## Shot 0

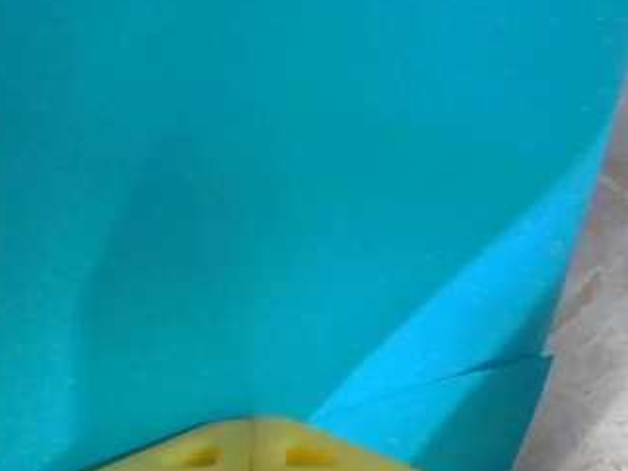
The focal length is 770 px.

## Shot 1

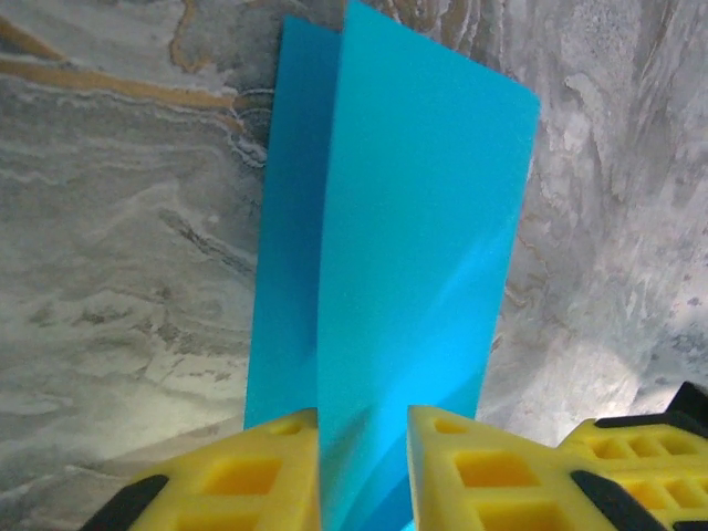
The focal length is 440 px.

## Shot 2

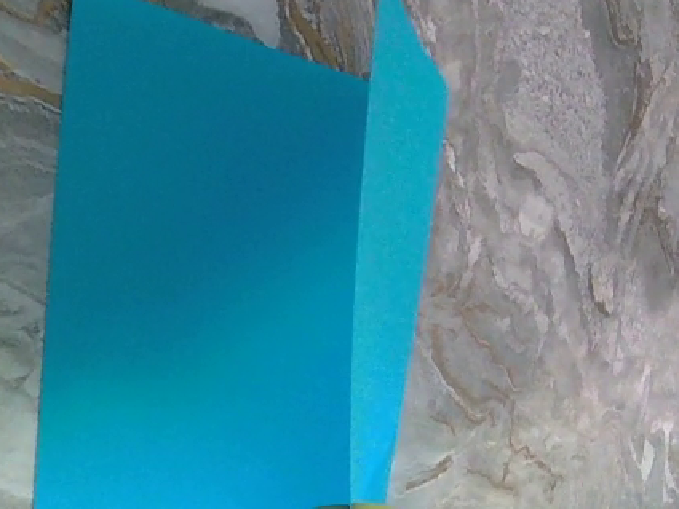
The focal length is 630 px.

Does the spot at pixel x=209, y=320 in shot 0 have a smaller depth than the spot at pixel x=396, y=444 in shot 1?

yes

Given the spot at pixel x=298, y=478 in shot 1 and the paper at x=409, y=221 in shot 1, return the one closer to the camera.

spot at pixel x=298, y=478 in shot 1

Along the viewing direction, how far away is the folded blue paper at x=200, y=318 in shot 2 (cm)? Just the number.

11.7

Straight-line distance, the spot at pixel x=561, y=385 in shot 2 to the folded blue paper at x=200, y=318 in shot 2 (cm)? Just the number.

18.9

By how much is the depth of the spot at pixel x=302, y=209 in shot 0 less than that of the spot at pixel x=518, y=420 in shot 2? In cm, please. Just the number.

14.5

